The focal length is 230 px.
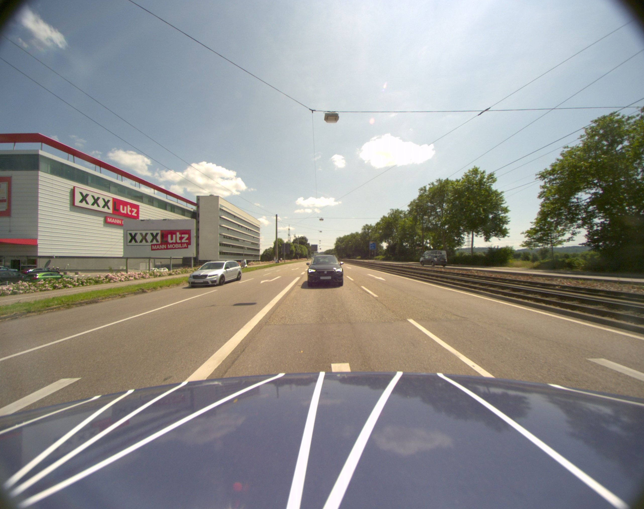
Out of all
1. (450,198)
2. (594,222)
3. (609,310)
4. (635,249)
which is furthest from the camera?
(450,198)

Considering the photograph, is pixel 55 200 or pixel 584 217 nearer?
pixel 584 217

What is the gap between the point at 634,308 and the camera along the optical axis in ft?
22.6

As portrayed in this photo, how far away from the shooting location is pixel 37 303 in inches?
342

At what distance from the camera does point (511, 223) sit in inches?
1407

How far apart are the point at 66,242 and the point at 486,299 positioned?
2983 inches

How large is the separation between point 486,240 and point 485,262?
27.6 ft

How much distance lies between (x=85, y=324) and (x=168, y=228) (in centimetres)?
2263

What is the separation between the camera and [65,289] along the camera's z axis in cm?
1245

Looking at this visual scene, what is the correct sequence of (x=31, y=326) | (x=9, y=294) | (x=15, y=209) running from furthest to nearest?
(x=15, y=209) → (x=9, y=294) → (x=31, y=326)

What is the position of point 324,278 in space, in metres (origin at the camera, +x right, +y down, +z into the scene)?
(0.12, 1.20, 11.50)

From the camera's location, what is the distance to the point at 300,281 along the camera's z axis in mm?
15204

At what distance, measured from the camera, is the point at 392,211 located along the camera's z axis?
73841mm

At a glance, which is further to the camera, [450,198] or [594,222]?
[450,198]

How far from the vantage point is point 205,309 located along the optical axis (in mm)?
7550

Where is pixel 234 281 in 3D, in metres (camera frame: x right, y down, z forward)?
(-5.70, 1.75, 14.98)

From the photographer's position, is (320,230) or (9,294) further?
(320,230)

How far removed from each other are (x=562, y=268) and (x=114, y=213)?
3596 inches

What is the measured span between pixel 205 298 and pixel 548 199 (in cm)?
3426

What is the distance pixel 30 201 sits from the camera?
4657 centimetres

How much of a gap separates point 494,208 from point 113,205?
87708 mm

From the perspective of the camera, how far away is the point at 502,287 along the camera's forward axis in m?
11.6

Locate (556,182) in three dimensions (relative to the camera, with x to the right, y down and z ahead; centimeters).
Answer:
(2372, -724, 2313)
